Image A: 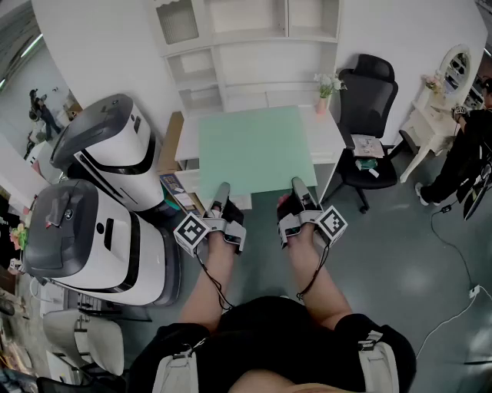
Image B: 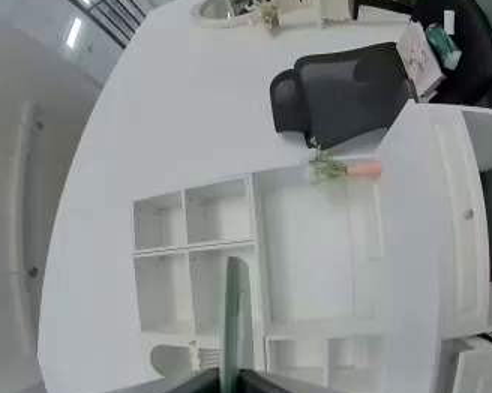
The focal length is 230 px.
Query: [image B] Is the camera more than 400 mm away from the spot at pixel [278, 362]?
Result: Yes
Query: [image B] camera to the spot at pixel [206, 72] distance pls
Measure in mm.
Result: 1499 mm
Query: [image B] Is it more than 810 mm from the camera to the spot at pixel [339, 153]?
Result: Yes
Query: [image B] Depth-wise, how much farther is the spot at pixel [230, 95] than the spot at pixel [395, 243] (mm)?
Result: 683 mm
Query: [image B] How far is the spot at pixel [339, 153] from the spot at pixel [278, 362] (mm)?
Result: 1131 mm
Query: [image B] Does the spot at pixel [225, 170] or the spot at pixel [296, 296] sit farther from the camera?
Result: The spot at pixel [225, 170]
